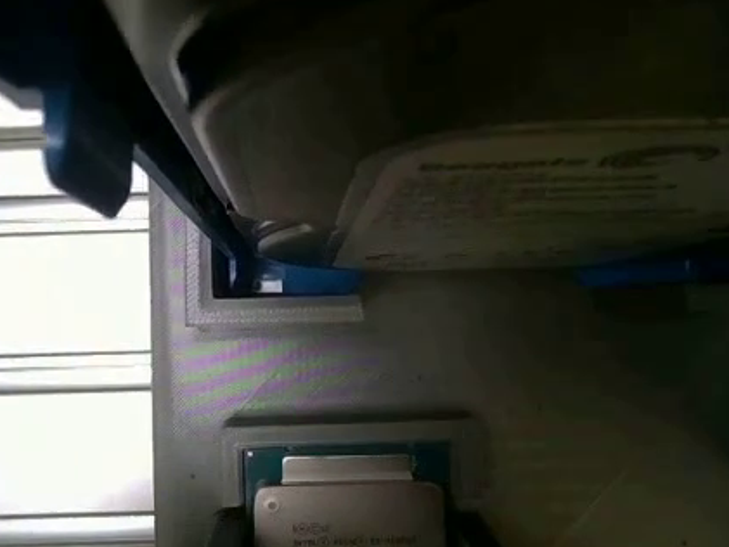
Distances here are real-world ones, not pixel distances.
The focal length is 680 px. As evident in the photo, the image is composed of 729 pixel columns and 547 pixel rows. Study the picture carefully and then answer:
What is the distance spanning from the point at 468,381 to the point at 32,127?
122 millimetres

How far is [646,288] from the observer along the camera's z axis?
164 millimetres

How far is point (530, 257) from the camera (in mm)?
128

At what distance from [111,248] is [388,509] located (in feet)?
0.289

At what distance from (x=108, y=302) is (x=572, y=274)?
11.0 centimetres

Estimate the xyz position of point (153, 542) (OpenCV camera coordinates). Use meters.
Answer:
(-0.051, 0.065, 0.160)

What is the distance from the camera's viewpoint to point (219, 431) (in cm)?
15.2

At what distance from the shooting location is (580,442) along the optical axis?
0.161 m

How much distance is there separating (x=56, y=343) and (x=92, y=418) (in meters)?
0.020

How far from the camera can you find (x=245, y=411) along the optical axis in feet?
0.502

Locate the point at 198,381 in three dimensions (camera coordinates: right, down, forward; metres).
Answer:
(-0.038, 0.025, 0.153)

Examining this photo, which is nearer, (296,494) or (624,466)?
(296,494)

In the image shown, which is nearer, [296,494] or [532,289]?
[296,494]

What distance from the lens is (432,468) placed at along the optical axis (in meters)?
0.150

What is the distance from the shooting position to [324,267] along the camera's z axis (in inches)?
5.29

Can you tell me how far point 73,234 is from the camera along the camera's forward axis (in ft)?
0.525

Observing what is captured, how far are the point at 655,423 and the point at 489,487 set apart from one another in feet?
0.135

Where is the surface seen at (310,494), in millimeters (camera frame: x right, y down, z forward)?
(-10, 42, 130)

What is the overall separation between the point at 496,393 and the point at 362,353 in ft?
0.104

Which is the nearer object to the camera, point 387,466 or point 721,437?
point 387,466

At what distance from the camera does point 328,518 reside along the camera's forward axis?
0.424 ft
